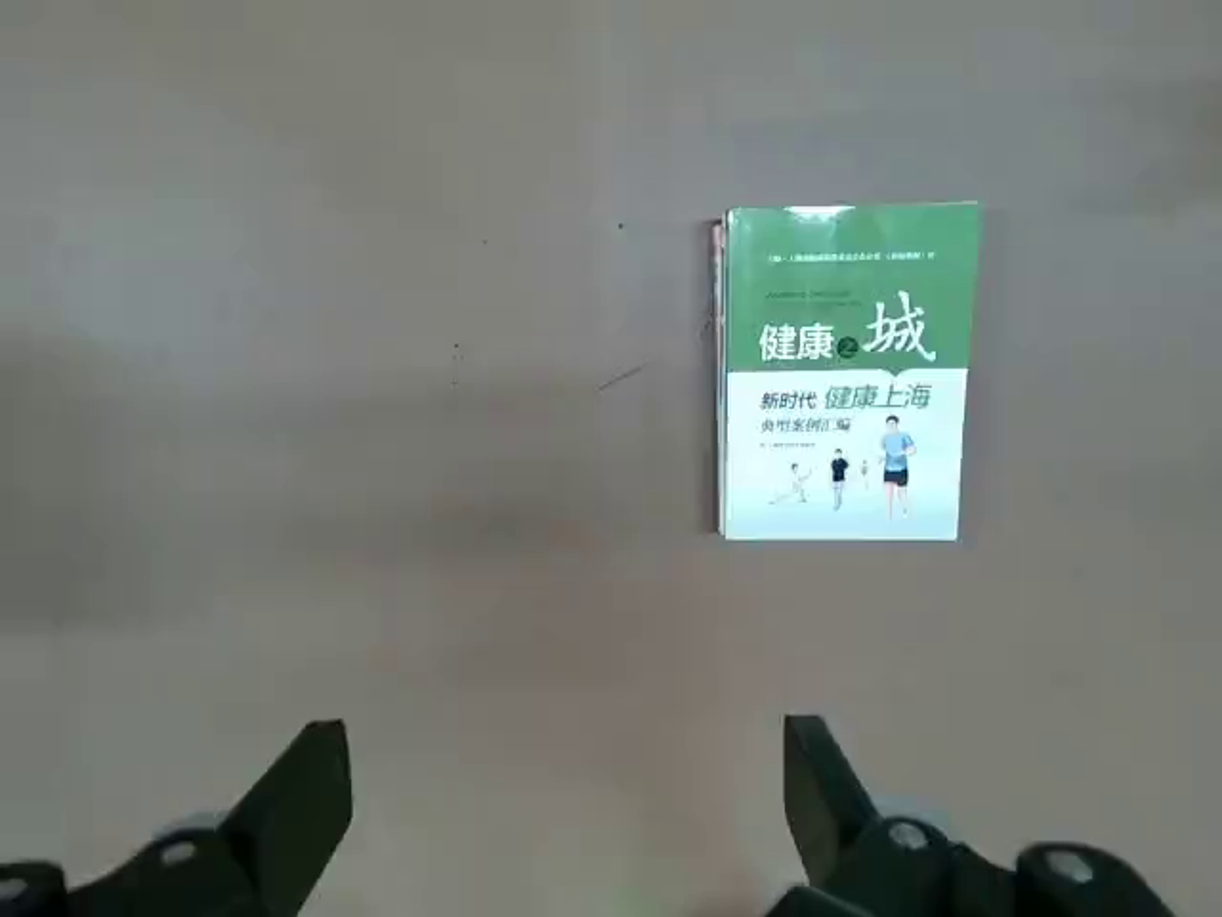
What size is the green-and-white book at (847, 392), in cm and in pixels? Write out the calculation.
Real size: about 23.9 cm
Edge pixels: (847, 205), (847, 539)
Size in the image = 539 - 205 = 334 px
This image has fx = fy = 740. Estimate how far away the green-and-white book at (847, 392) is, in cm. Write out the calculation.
Depth = focal length * real size / size in the image = 740 * 23.9 / 334 = 53.0 cm
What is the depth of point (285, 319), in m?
0.57
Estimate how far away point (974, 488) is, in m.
0.58
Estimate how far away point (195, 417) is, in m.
0.59
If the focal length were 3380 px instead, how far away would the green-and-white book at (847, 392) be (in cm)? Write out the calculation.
Depth = focal length * real size / size in the image = 3380 * 23.9 / 334 = 241.9 cm
